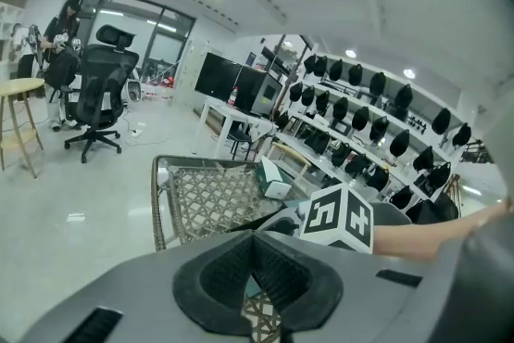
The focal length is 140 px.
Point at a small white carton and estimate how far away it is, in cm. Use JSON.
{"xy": [274, 180], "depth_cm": 48.1}
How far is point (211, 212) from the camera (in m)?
0.361
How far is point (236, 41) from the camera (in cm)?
340.0
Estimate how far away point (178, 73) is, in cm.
308.6
